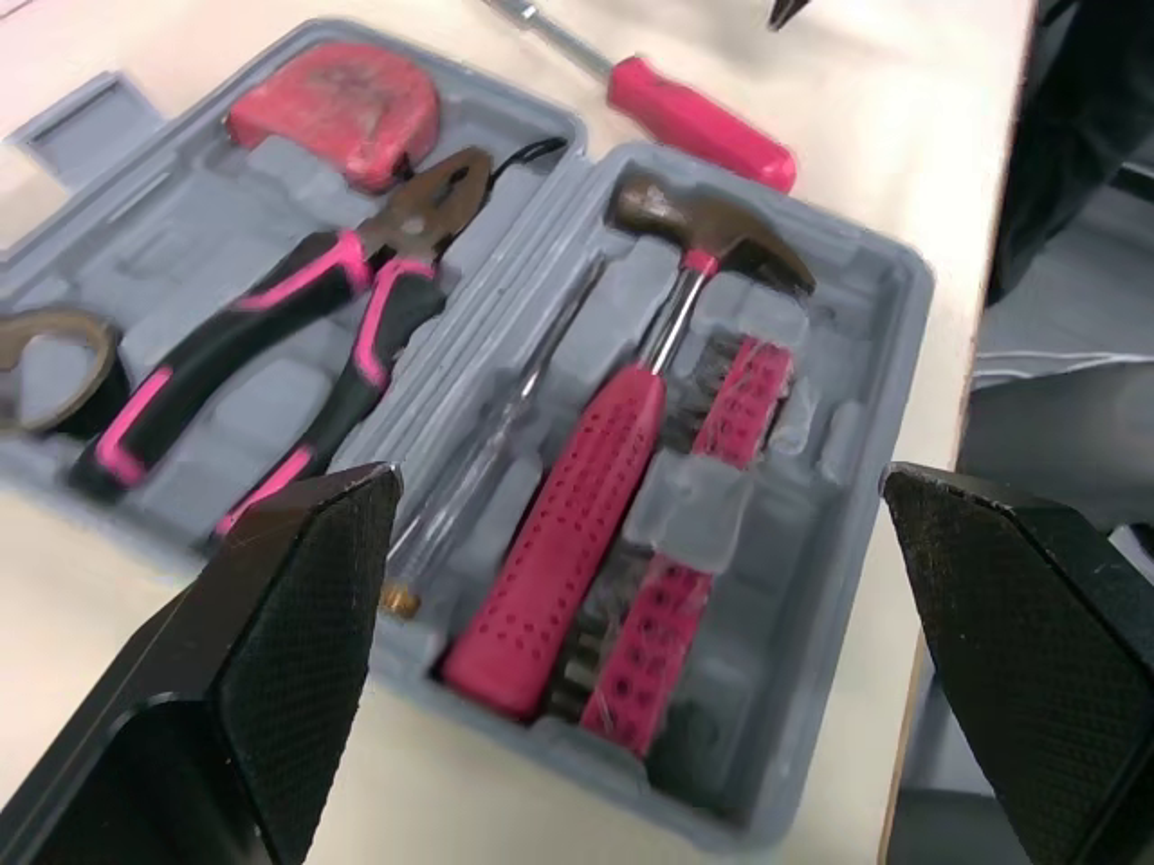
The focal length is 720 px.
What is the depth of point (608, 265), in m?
0.229
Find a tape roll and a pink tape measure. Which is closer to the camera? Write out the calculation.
Tape roll: pixel (36, 352), depth ≈ 19.3 cm
Pink tape measure: pixel (332, 112), depth ≈ 24.2 cm
Depths: 19.3 < 24.2
Answer: tape roll
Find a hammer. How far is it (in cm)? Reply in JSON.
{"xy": [613, 451], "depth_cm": 19.3}
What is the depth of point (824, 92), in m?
0.320
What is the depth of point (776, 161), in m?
0.265
